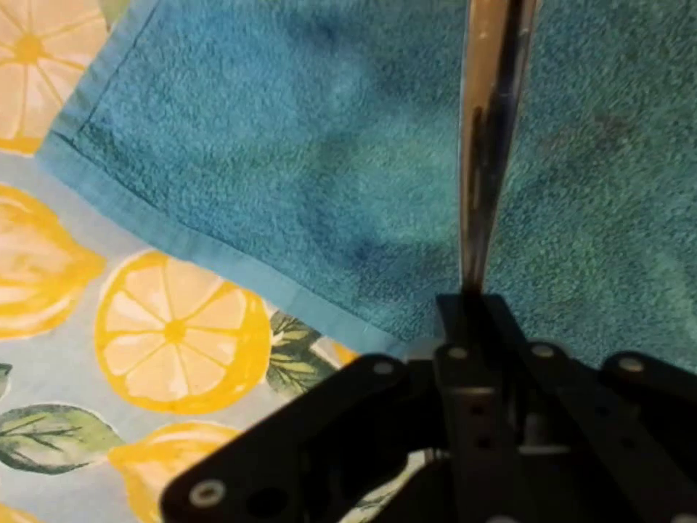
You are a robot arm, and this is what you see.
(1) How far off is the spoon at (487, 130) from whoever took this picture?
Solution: roughly 13.2 centimetres
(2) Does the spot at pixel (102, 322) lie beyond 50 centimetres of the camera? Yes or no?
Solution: no
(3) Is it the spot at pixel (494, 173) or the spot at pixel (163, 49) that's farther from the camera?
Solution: the spot at pixel (163, 49)
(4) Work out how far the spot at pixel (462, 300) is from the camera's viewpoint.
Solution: roughly 16.0 centimetres
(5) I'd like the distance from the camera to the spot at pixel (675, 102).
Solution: roughly 20.9 centimetres
